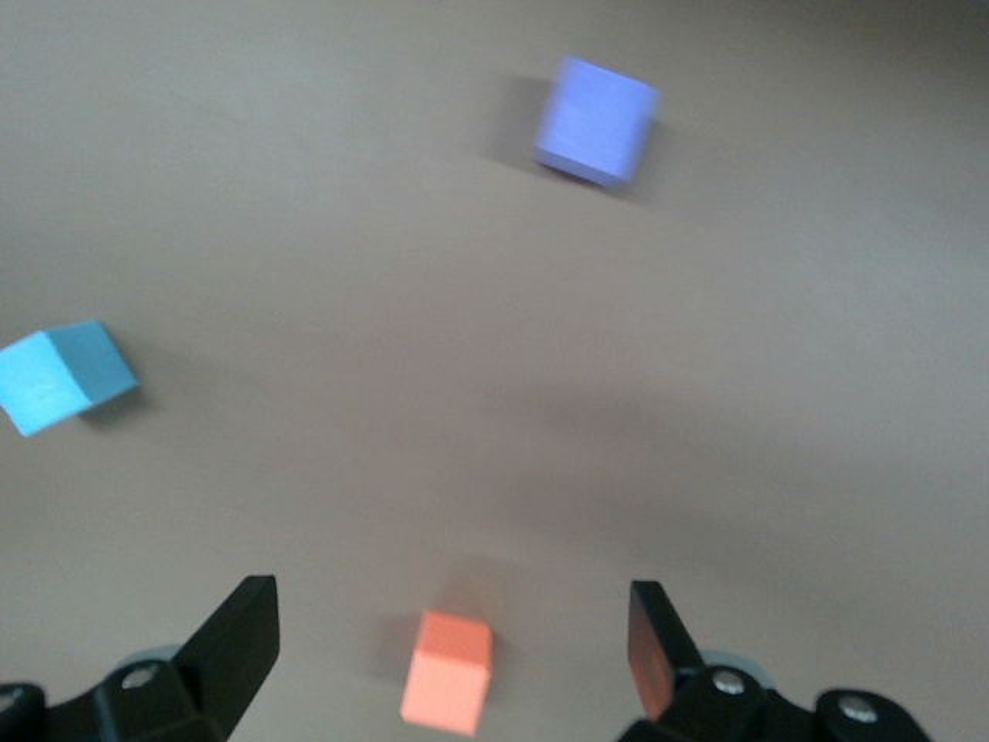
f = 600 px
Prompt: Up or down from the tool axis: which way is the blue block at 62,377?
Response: up

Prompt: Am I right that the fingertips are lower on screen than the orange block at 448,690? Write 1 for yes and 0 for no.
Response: 0

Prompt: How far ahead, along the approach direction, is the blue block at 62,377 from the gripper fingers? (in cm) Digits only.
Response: 27.2

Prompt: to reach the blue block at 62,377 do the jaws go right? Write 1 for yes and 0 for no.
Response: 0

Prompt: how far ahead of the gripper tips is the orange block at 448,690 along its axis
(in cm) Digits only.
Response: 30.1

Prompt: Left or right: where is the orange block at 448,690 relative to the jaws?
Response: left

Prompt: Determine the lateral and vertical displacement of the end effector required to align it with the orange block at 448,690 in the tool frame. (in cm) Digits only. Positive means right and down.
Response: (-2.7, 23.8)

